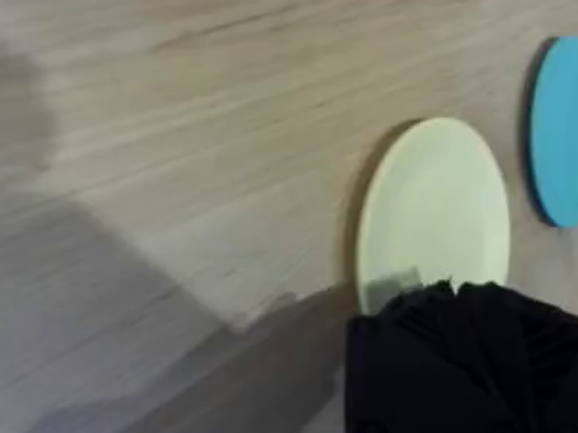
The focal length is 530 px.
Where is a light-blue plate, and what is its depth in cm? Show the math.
Pixel: (568, 125)
Opposite edges: (568, 38), (568, 226)
Apparent span = 226 - 38 = 188 px
Real span ≈ 11.2 cm
Depth = focal length · real span / apparent span = 530 · 11.2 / 188 = 31.6 cm
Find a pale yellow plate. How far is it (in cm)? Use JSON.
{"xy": [433, 226], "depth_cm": 23.1}
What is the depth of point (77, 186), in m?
0.126
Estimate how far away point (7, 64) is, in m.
0.115
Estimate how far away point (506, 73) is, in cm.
27.4
